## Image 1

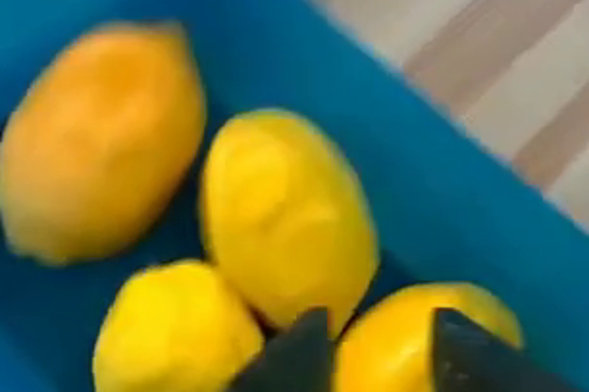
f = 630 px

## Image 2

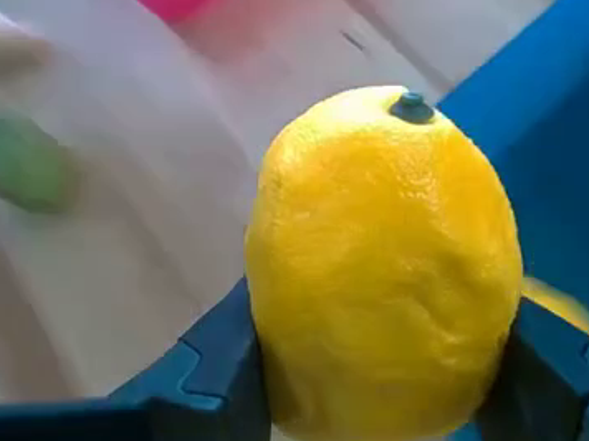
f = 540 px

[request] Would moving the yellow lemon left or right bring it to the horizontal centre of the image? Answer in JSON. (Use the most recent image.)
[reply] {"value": "left"}
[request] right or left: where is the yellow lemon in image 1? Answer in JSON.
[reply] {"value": "left"}
